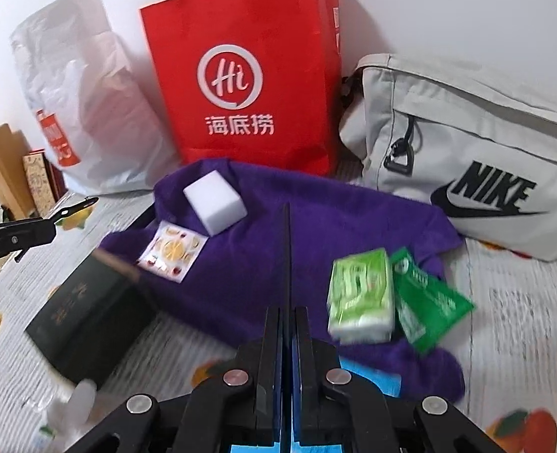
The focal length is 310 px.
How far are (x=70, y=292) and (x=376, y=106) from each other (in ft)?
1.204

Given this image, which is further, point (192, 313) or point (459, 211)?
point (459, 211)

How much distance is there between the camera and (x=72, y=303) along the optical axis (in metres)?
0.227

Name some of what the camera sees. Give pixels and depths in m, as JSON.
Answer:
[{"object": "purple towel", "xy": [330, 242], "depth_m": 0.331}]

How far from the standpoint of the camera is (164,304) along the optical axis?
10.78 inches

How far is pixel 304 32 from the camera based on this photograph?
281 mm

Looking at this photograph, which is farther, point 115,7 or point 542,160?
point 115,7

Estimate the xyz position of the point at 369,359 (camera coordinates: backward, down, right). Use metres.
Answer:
(-0.217, 0.103, 0.071)

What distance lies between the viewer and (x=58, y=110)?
326 millimetres

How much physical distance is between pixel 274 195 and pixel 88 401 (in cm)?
31.6

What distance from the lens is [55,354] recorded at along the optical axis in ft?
0.622

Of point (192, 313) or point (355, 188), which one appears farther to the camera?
point (355, 188)

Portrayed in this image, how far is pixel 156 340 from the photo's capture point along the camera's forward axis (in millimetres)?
266

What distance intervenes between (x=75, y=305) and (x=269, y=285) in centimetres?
18.8

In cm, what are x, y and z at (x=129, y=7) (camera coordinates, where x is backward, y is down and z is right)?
(-39.7, -38.9, -26.5)

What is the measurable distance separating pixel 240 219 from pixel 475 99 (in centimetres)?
29.7

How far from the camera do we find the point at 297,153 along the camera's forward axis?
385 mm

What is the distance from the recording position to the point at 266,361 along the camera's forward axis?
3.29 inches
